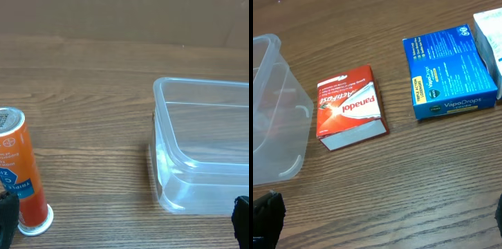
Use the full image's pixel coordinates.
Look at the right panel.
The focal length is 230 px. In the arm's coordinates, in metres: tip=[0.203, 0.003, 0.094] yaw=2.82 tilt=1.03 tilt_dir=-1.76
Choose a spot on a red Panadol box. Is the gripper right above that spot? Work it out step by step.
Red Panadol box: pixel (349, 106)
Spot straight below the gripper: (417, 238)
Gap right in the picture ≈ -0.060 m
Gap up in the picture ≈ 0.124 m
Picture right, in the arm's axes = (cos(yaw), sin(yaw)) = (cos(2.82), sin(2.82)) = (-0.949, 0.316)
Picture up, in the arm's axes = (-sin(yaw), cos(yaw)) = (-0.316, -0.949)
Move = gap right × picture right + gap up × picture up = -0.060 × (-0.949, 0.316) + 0.124 × (-0.316, -0.949) = (0.018, -0.137) m
New position = tip + move = (0.203, 0.003) + (0.018, -0.137) = (0.221, -0.134) m
Distance to move = √(0.018² + (-0.137)²) = 0.138 m
Lined up (within 0.02 m)? 0.138 ≥ 0.02, so no
